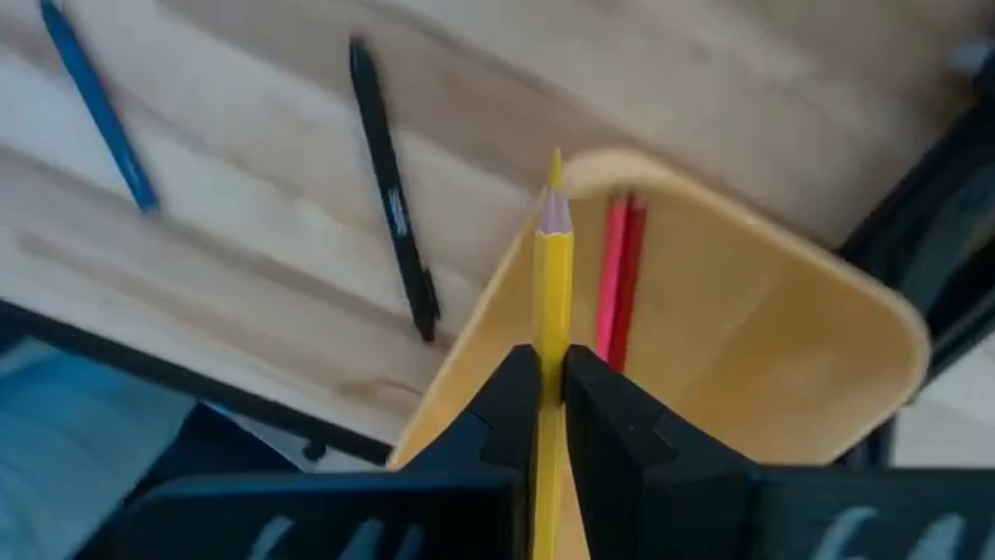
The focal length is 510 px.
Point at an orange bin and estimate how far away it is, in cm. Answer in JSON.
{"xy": [779, 344], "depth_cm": 22.7}
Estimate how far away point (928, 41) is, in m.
0.19
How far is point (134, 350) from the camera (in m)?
0.28
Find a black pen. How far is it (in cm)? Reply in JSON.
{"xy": [420, 290], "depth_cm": 24.8}
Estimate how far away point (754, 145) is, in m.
0.21
